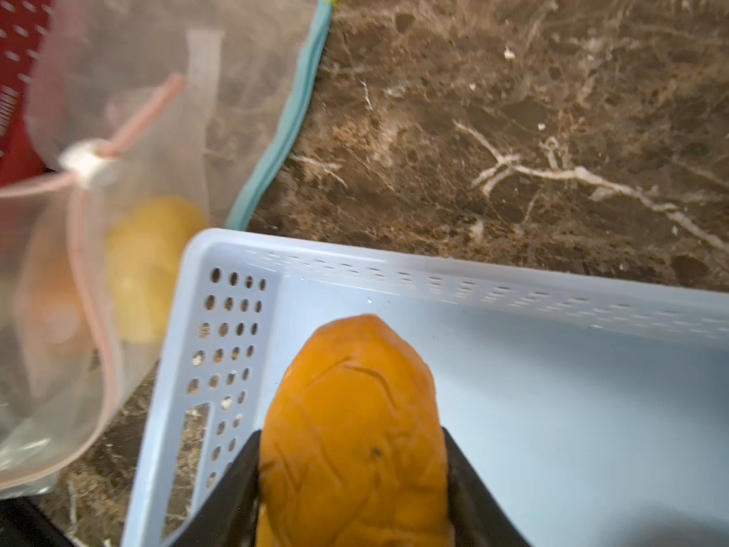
range to the wrinkly orange potato at (354, 403): 2.9 in.
the point at (573, 439) z distance from camera: 7.1 in.
the point at (112, 494) z distance from camera: 9.9 in.
Distance (the wrinkly orange potato at (354, 403), the point at (573, 439)): 6.8 in.
depth reading for the point at (520, 385): 7.5 in.
